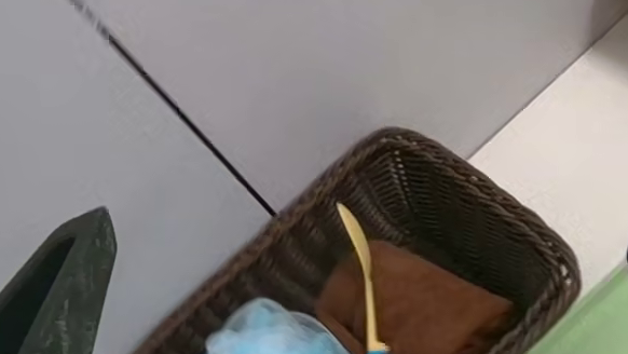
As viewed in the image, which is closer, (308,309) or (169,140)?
(169,140)

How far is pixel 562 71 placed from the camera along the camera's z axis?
0.616 metres

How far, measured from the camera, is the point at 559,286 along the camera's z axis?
15.76 inches

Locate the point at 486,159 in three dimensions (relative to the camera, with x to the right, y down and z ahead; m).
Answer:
(0.147, -0.014, 0.600)

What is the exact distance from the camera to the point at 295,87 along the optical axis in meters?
0.468

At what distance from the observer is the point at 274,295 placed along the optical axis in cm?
52.3

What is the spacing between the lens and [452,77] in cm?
54.7

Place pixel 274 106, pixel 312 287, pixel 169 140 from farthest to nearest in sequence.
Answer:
pixel 312 287 → pixel 274 106 → pixel 169 140

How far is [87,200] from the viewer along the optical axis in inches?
16.62

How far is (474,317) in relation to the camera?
0.443 metres

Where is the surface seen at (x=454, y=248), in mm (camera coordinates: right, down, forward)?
(104, 54, 513)

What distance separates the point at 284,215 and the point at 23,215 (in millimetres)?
180

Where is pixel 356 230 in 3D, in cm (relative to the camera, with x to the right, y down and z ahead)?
(2.9, 3.7, 46.8)

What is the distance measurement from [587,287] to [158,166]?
309 millimetres

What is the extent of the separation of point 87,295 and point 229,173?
1.197 ft

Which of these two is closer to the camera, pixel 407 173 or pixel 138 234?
pixel 138 234

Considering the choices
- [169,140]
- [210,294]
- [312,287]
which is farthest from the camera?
[312,287]

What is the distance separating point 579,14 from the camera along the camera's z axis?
589 mm

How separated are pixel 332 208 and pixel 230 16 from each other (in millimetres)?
167

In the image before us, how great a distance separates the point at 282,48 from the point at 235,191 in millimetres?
104

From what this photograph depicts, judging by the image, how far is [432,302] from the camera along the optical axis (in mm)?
457

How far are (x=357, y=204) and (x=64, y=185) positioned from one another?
0.713 feet
